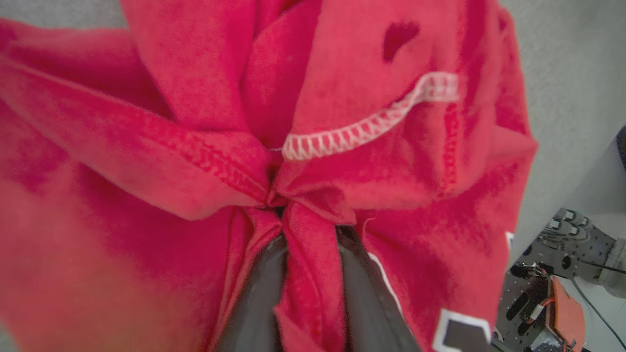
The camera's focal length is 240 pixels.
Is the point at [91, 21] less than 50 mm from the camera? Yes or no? No
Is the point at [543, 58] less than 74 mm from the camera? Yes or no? No
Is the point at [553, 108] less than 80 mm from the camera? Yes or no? No
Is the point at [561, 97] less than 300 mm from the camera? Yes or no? Yes
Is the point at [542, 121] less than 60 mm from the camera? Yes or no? No
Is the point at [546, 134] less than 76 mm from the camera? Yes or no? No
